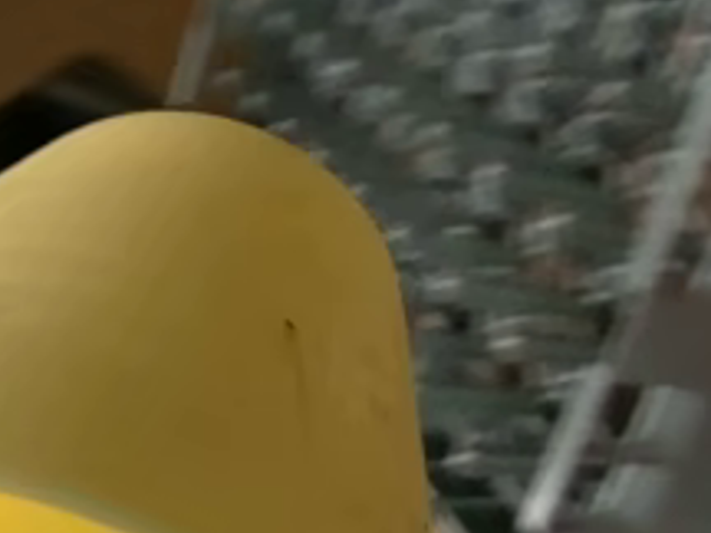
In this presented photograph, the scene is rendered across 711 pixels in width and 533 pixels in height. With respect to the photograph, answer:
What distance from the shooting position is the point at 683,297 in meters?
0.35

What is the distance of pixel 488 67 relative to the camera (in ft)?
1.88

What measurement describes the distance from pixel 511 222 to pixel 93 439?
0.48 m

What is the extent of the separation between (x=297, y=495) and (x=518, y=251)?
0.46m

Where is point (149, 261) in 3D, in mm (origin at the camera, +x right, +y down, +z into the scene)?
(-19, -1, 101)

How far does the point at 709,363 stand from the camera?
36.8 centimetres

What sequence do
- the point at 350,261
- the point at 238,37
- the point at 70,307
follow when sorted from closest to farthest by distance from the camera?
1. the point at 70,307
2. the point at 350,261
3. the point at 238,37

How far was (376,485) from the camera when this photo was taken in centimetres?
9.3

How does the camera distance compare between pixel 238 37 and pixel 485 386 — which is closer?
pixel 485 386

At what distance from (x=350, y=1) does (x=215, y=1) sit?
11.0 cm

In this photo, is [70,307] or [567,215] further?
[567,215]

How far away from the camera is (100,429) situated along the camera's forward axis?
2.96 inches

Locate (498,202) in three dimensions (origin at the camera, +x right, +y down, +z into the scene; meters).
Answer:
(0.075, -0.034, 0.551)

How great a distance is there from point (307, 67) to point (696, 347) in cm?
42.7

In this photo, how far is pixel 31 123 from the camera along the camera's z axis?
27.3 centimetres

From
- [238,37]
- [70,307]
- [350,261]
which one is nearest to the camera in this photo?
[70,307]

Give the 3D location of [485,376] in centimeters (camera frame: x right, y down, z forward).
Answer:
(6.4, 5.3, 51.9)

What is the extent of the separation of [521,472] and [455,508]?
0.04m

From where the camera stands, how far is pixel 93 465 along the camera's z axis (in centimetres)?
7.2

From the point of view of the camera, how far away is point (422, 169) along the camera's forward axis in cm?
60.5

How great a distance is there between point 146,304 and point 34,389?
0.02 metres

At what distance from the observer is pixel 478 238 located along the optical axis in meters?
0.56
